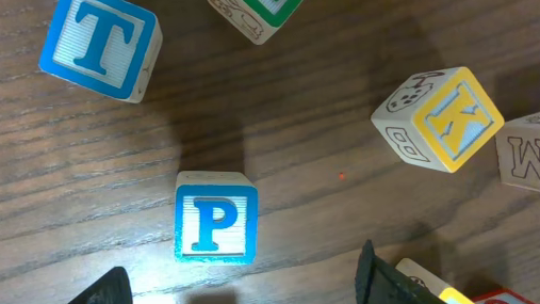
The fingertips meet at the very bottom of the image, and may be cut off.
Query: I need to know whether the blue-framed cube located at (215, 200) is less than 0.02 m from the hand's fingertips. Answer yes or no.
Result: No
